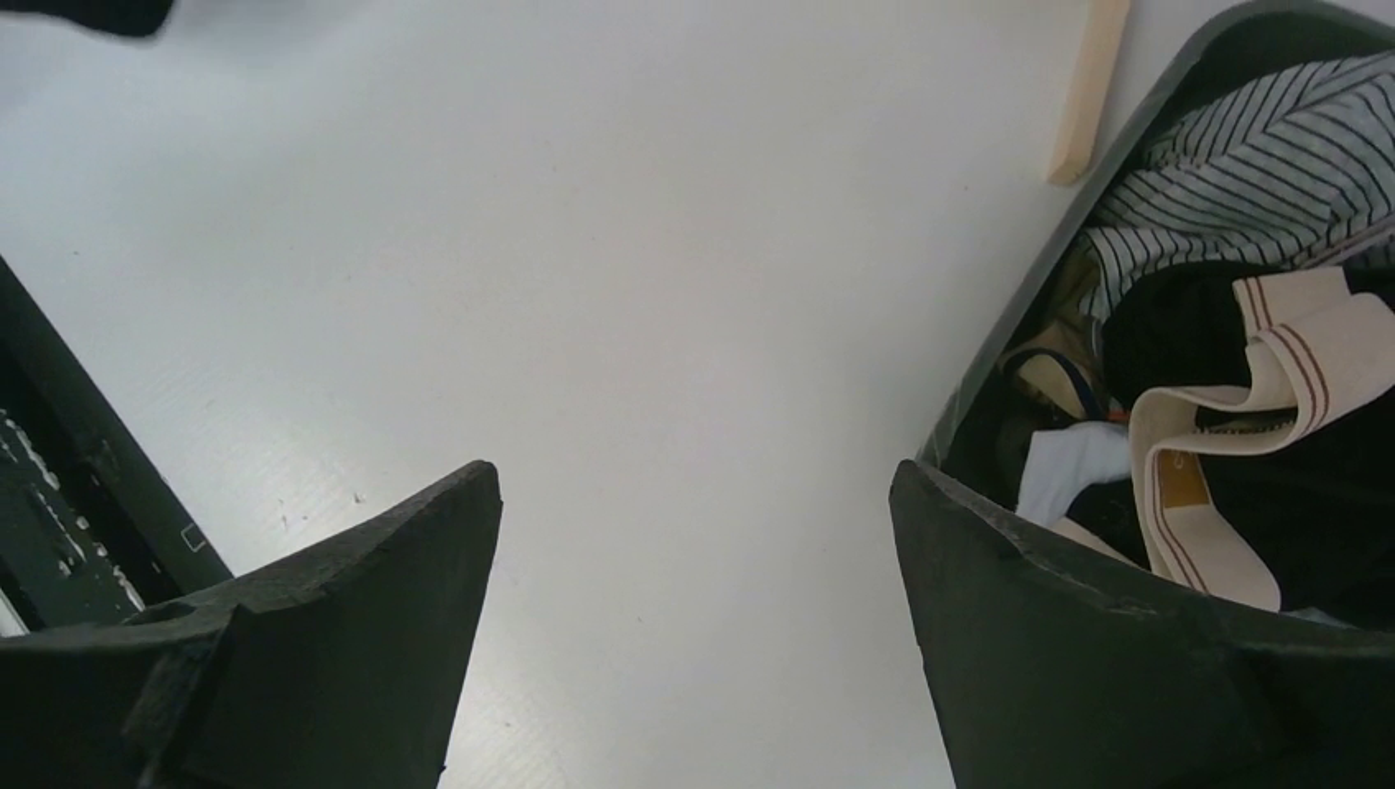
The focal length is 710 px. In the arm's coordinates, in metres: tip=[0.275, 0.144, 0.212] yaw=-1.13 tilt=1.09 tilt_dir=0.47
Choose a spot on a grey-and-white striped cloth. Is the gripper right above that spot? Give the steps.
Grey-and-white striped cloth: pixel (1262, 181)
Going straight down, the gripper lands at: (720, 509)
Offset right in the image ≈ 0.225 m
Offset up in the image ≈ 0.128 m
Image right, in the arm's axes = (cos(yaw), sin(yaw)) = (cos(-1.13), sin(-1.13)) = (0.427, -0.904)
Image up, in the arm's axes = (-sin(yaw), cos(yaw)) = (0.904, 0.427)
Move = offset right * image right + offset up * image up = 0.225 * (0.427, -0.904) + 0.128 * (0.904, 0.427) = (0.212, -0.149) m
Target = tip + move = (0.275, 0.144) + (0.212, -0.149) = (0.487, -0.005) m
Distance to move = sqrt(0.212^2 + (-0.149)^2) = 0.259 m
Lined up (within 0.02 m)? 0.259 >= 0.02, so no
